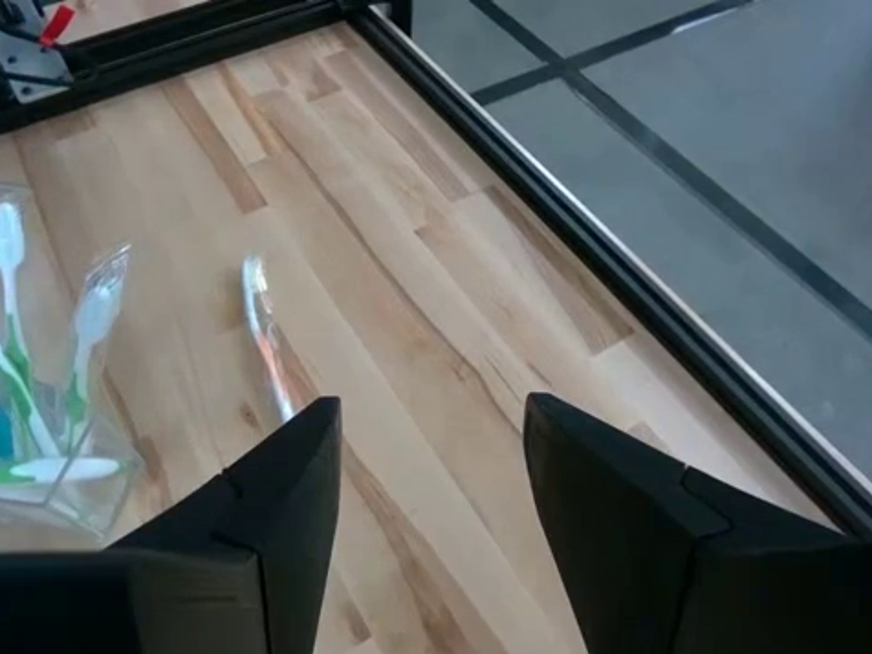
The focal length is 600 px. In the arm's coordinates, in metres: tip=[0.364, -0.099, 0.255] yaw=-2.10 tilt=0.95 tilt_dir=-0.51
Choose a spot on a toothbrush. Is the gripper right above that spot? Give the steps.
Toothbrush: pixel (30, 475)
Spot straight below the gripper: (422, 628)
Offset right in the picture: about -0.198 m
Offset up in the picture: about 0.059 m
Picture right, in the arm's axes = (cos(yaw), sin(yaw)) = (cos(-2.10), sin(-2.10)) = (-0.505, -0.863)
Picture up, in the arm's axes = (-sin(yaw), cos(yaw)) = (0.863, -0.505)
Move = offset right * picture right + offset up * picture up = -0.198 * (-0.505, -0.863) + 0.059 * (0.863, -0.505) = (0.151, 0.141) m
New position = tip + move = (0.364, -0.099) + (0.151, 0.141) = (0.515, 0.042) m
Length of the move = sqrt(0.151^2 + 0.141^2) = 0.207 m
Lined up (within 0.02 m)? 0.207 >= 0.02, so no
